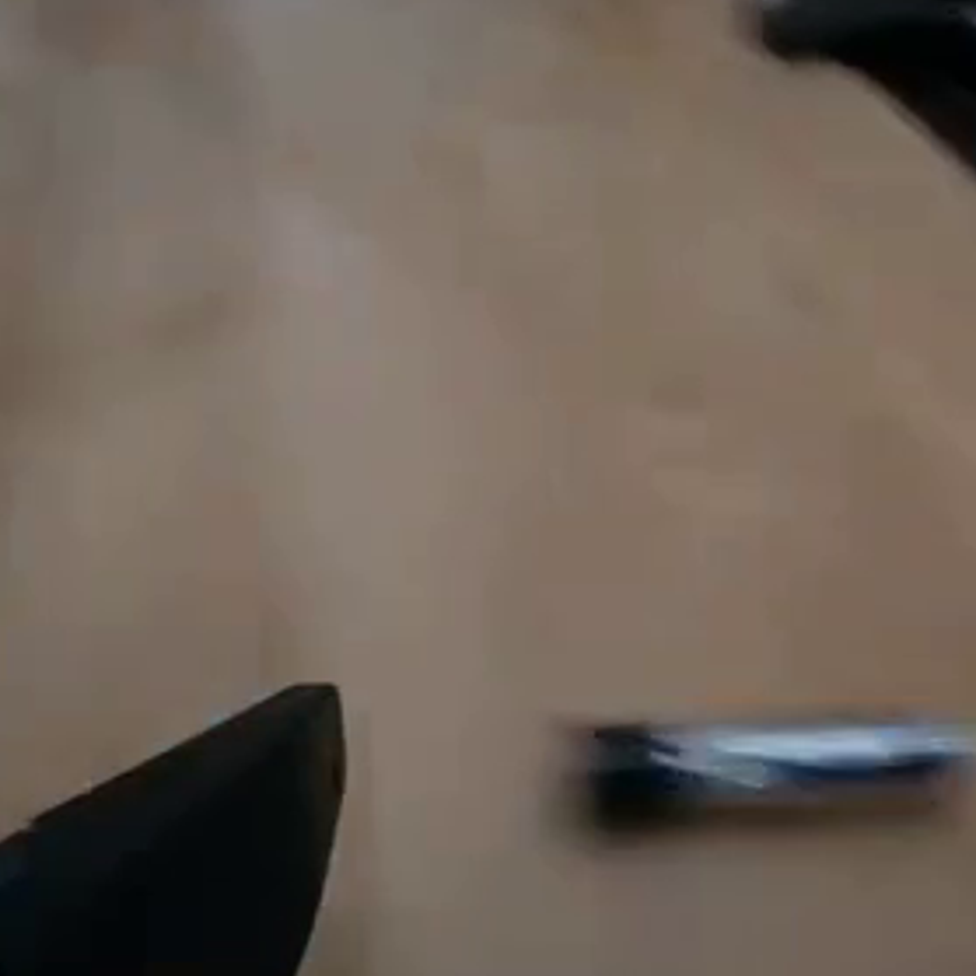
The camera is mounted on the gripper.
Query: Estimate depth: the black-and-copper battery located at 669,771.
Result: 0.127 metres.
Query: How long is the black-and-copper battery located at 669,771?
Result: 0.045 metres.
